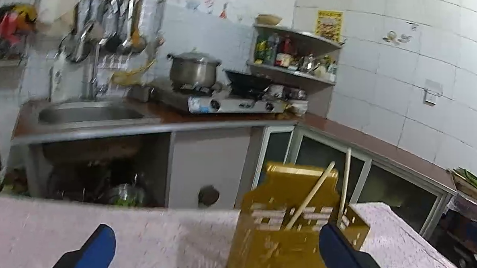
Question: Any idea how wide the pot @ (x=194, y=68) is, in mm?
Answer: 228 millimeters

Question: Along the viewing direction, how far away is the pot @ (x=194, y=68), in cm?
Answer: 115.7 centimeters

